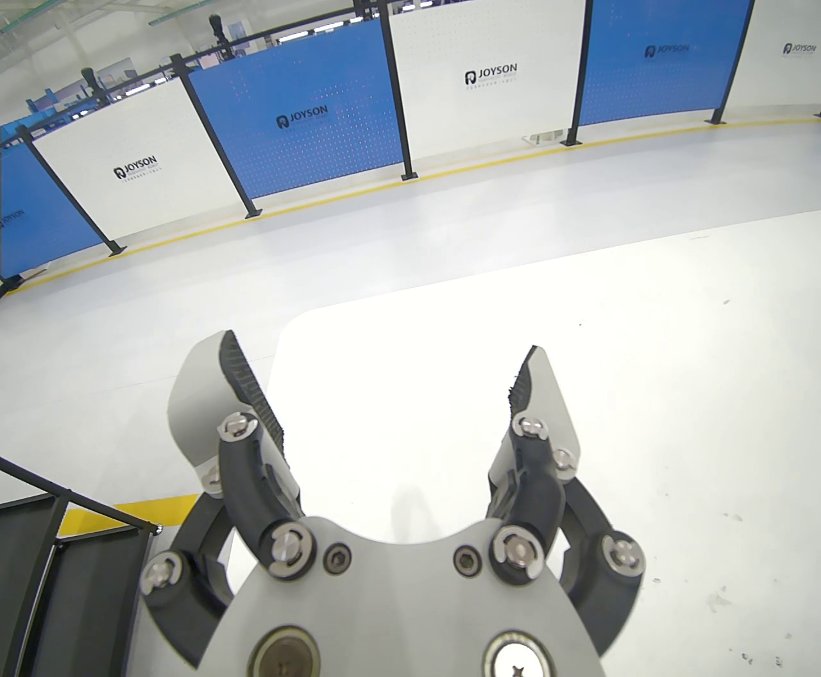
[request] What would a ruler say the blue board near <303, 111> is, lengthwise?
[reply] 138cm.
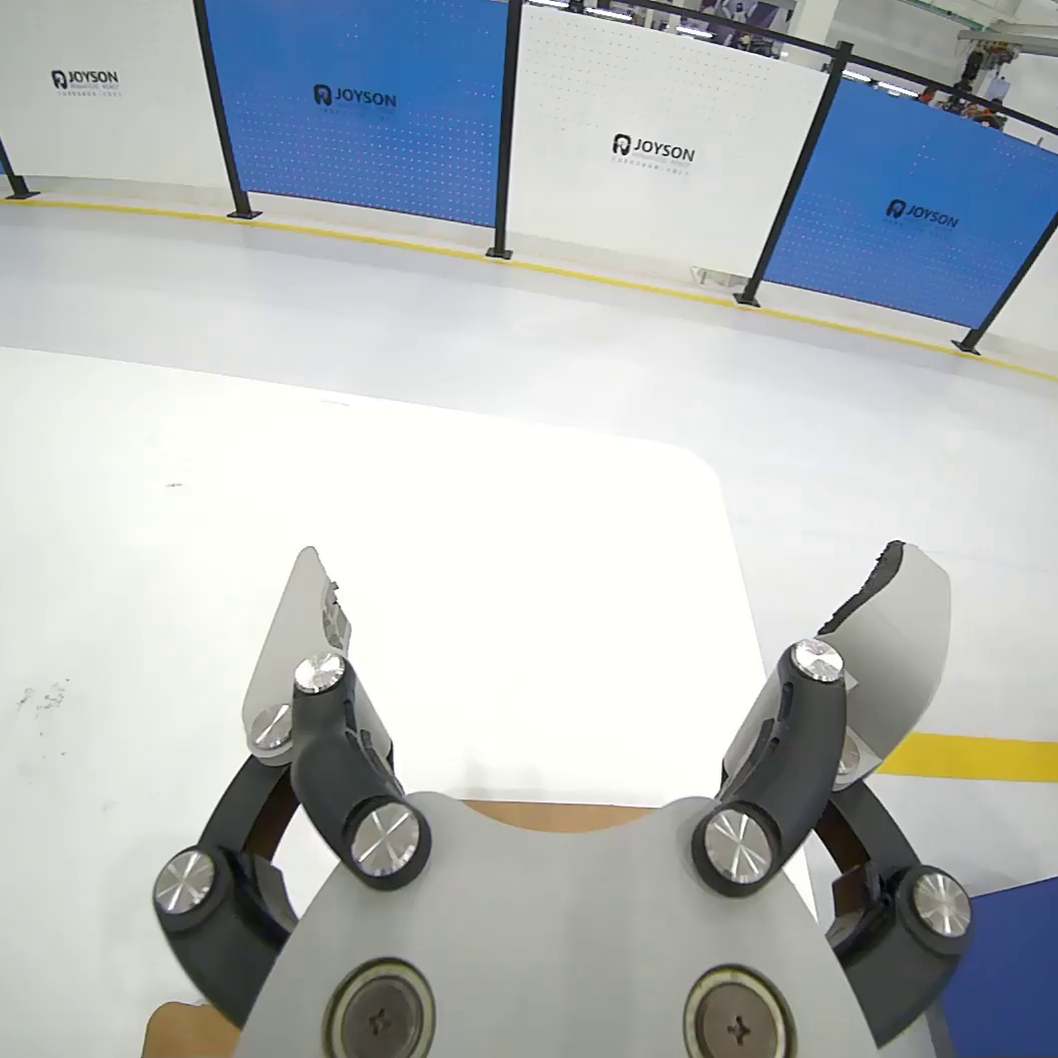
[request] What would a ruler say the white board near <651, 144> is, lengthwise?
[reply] 137cm.
